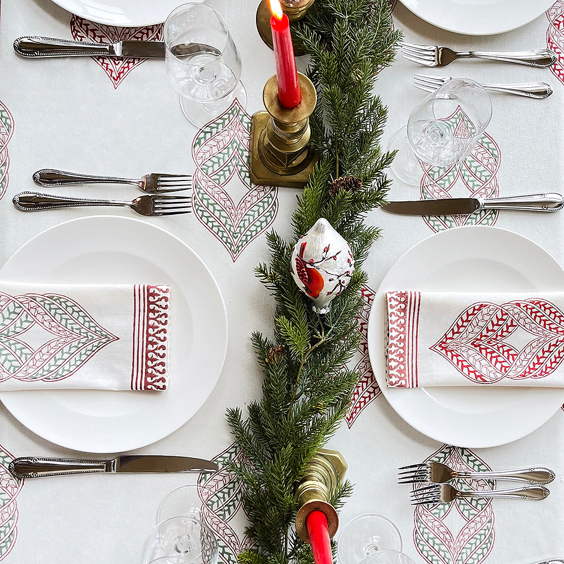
The clear wine glass at [202, 62] width? A rough figure will do. Reply in plain English.
=> 8 cm, roughly.
Depth of the brass candlestick at [283, 138] from the viewer? A rough figure will do. Reply in plain English.
=> Close to 85 cm.
will need to grip the crystal stemmed glass at [441, 128], how wide is it
A rough figure will do. Reply in plain English.
=> Approximately 8 cm.
Measure longest side of the silver dinner knife at [103, 49]. A rough figure will do. Reply in plain English.
=> Roughly 23 cm at its longest.
What's the physical length of the silver fork at [135, 205]? A rough figure will do. Reply in plain English.
=> 20 cm end to end.
